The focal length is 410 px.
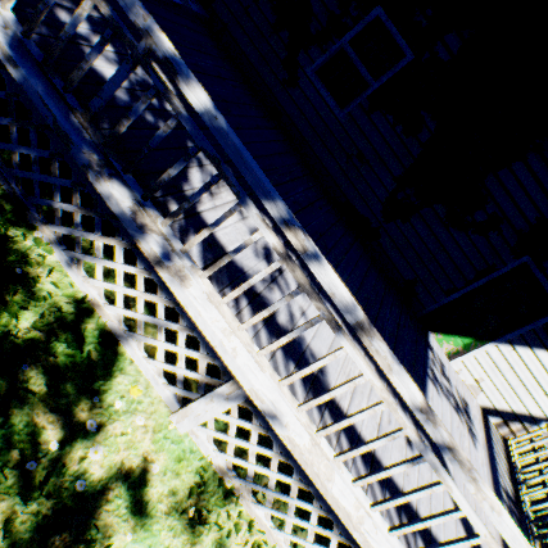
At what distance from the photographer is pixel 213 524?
12.2 ft

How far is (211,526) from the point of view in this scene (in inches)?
143

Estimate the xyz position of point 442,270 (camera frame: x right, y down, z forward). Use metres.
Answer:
(3.15, -0.09, 7.43)

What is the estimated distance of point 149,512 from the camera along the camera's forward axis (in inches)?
133

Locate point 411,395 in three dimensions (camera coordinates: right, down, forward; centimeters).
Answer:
(102, 89, 302)

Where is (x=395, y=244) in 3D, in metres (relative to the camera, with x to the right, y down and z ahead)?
(2.33, -0.58, 7.59)

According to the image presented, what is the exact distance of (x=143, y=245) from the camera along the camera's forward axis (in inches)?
128

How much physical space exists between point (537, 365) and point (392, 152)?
187 inches

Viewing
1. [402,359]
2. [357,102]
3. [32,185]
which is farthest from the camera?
[357,102]

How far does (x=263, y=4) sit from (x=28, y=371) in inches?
272

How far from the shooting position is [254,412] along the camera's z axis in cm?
366

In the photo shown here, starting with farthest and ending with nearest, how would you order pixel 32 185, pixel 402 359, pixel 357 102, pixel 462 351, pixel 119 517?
pixel 462 351 → pixel 357 102 → pixel 402 359 → pixel 32 185 → pixel 119 517

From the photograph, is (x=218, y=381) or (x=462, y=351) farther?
(x=462, y=351)

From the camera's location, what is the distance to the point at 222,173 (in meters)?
3.00

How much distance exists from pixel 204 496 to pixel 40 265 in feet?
8.10

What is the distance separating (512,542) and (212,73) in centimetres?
667

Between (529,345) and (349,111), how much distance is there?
5.39 m

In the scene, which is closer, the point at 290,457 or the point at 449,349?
the point at 290,457

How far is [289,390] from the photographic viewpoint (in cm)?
351

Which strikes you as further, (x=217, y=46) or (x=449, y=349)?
(x=449, y=349)

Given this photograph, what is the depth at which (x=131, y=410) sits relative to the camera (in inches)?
145

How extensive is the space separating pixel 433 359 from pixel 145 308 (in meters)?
5.22

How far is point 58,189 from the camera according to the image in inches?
144
